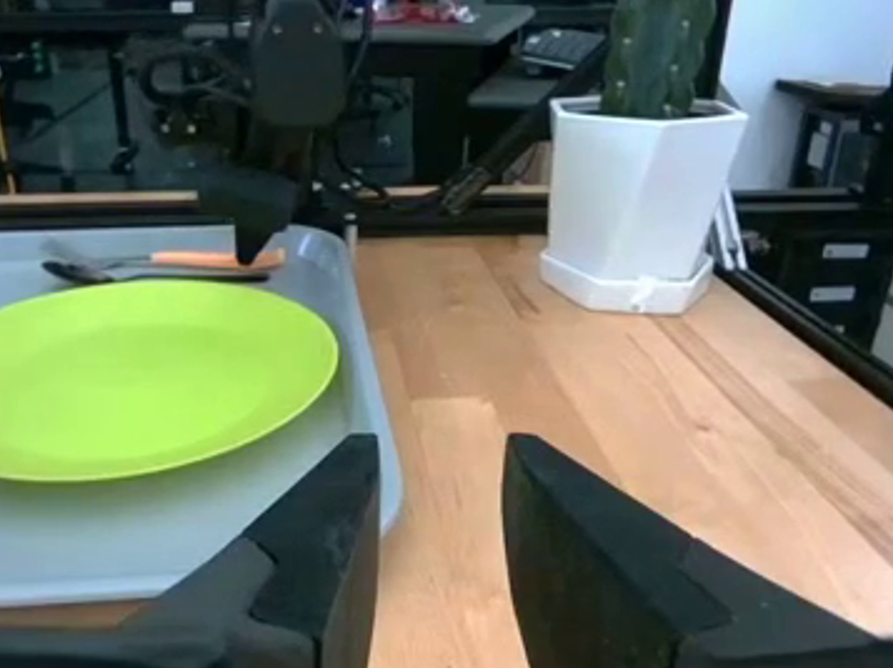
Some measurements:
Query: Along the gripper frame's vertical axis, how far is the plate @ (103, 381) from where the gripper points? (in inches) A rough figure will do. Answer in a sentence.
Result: In the gripper frame, the vertical correction needed to align with the plate @ (103, 381) is 5 in down.
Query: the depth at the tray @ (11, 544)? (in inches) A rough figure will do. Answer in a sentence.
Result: The distance from the camera to the tray comes out to 14 in.
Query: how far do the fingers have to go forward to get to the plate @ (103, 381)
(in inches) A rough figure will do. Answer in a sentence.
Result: Ignoring sideways offset, the plate is ahead of the fingertips along the approach axis by 13 in.
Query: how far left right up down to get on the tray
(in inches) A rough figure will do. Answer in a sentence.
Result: Lining up the fingers on the tray means moving them 6 in to the left and 6 in down.
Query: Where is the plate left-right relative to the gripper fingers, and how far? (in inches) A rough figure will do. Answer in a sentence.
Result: The TCP must translate sideways to align with the plate, by 7 in to the left.
